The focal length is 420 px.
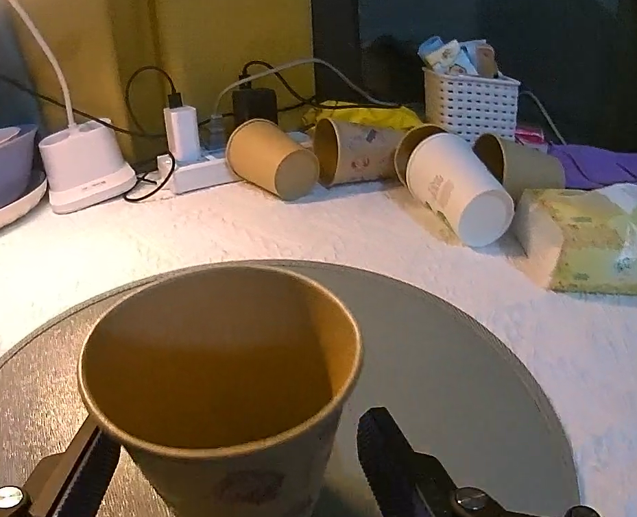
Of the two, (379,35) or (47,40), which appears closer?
(47,40)

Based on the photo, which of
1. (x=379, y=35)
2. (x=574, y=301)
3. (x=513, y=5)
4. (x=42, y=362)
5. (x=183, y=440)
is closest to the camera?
(x=183, y=440)

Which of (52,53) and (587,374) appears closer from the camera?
(587,374)

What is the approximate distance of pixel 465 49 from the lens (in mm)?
436

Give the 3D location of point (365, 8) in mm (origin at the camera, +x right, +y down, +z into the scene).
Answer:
(81, -351, 520)

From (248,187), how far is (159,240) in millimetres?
131

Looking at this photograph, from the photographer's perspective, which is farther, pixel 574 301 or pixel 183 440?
pixel 574 301

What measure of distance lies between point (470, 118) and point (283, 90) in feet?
0.729

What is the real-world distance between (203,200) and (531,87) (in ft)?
2.148

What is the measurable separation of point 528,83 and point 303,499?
0.811 m

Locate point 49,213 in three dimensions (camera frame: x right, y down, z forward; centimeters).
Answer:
(-29.1, -5.7, 39.6)

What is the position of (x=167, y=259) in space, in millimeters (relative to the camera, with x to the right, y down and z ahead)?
(-116, 0, 311)

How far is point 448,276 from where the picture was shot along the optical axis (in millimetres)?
290

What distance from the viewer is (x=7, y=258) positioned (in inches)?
12.20

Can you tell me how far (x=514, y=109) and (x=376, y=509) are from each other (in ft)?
1.461

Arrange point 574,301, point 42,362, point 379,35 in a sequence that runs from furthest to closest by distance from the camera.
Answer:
point 379,35 → point 574,301 → point 42,362

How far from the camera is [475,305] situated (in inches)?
10.32

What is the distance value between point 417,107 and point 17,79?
20.07 inches

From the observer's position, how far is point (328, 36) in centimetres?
49.3

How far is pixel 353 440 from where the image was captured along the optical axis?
17.2 centimetres

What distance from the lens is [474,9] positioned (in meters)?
0.574

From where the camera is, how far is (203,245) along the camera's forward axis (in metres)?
0.331

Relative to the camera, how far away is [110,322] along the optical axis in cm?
10.8
